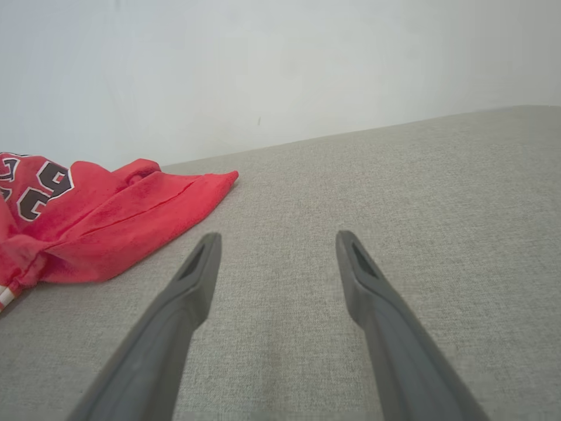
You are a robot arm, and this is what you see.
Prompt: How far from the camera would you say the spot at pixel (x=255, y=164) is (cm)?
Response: Approx. 38.3 centimeters.

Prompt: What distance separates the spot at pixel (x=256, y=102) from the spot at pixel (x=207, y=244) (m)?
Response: Approx. 0.529 meters.

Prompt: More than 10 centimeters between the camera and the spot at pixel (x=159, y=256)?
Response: Yes.

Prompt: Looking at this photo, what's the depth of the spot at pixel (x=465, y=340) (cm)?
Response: Approx. 14.3 centimeters.

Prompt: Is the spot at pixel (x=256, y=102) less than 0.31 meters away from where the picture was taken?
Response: No.

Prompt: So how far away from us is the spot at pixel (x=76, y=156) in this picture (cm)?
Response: Approx. 68.4 centimeters.

